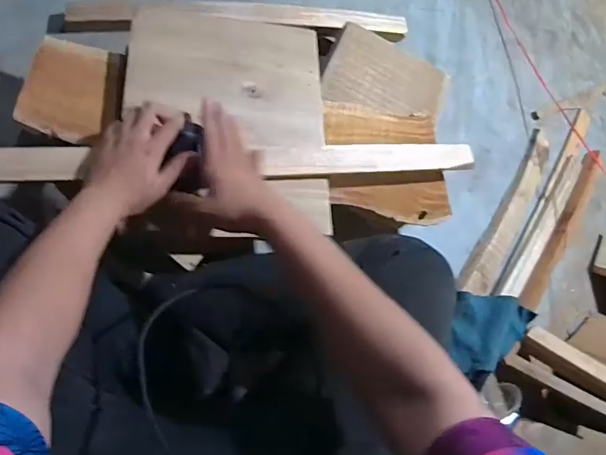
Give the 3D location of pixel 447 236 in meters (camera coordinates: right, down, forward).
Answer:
(0.280, 0.020, 0.905)

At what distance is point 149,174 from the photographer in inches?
20.43

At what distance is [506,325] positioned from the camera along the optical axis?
82.5 centimetres

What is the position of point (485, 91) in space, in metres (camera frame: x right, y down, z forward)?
(0.419, -0.310, 1.010)

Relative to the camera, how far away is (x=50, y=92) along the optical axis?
1.812ft

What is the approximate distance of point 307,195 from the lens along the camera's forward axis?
65.6 centimetres

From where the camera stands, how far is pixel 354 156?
67.5 cm

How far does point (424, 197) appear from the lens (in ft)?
2.586

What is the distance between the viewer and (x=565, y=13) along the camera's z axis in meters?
1.204

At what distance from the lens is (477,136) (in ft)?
3.209

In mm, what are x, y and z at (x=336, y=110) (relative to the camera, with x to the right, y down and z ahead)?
(51, -184, 731)

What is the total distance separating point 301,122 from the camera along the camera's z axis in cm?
66.0

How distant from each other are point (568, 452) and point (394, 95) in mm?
759
